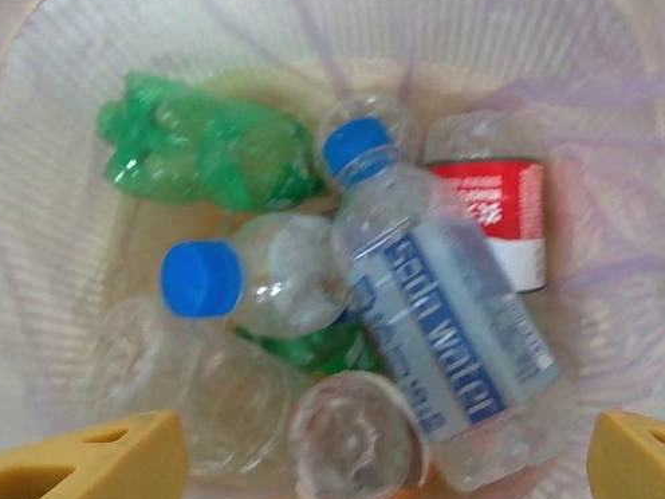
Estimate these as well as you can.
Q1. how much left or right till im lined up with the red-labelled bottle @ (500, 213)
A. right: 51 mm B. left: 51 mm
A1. A

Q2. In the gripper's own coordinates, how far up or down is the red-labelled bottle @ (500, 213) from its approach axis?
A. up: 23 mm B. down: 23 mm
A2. B

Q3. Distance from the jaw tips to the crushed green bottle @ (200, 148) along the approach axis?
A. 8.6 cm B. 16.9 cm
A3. B

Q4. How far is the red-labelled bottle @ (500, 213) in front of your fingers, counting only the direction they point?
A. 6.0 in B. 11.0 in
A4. A

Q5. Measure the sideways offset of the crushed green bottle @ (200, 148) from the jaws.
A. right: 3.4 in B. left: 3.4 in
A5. B

